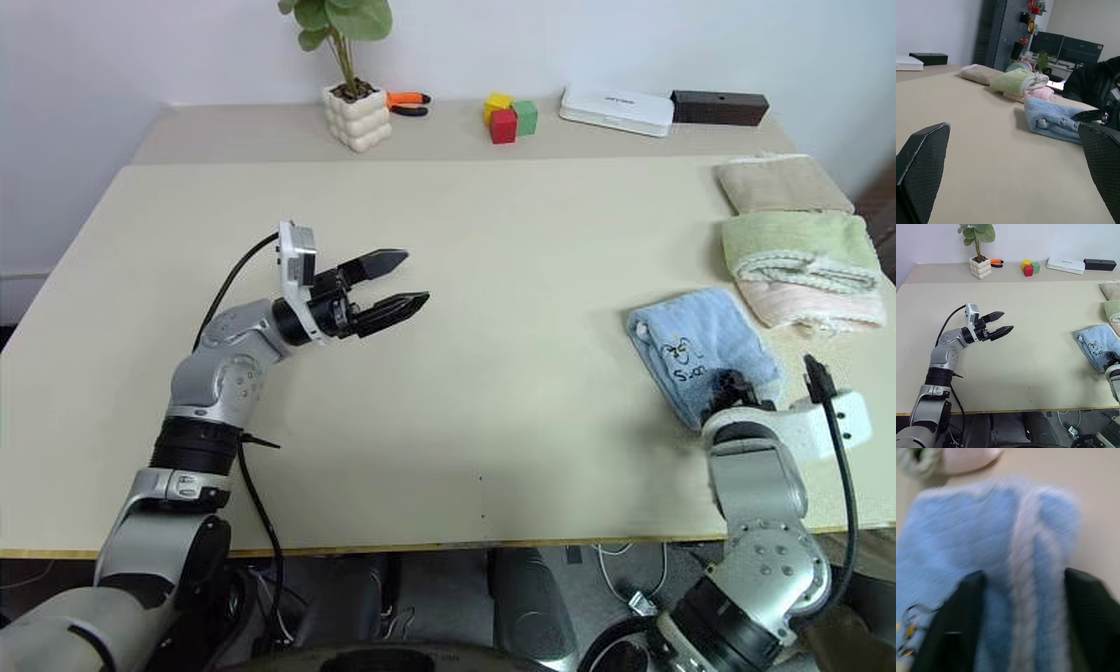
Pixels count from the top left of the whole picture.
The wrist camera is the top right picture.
distance from camera to the surface at column 1079, row 71 ... 116.0 centimetres
distance from the towel seen at column 1052, row 119 to the surface at column 1079, row 71 ... 91.7 centimetres
larger camera distance the surface at column 910, row 162 or the towel seen at column 1052, row 119 ... the towel seen at column 1052, row 119
camera distance the surface at column 912, row 56 minus the surface at column 987, row 203 ... 44.6 centimetres
farthest of the surface at column 1058, row 108 and the surface at column 1036, row 136 ... the surface at column 1058, row 108
the surface at column 910, row 162 distance from the surface at column 1019, row 118 ... 36.0 centimetres
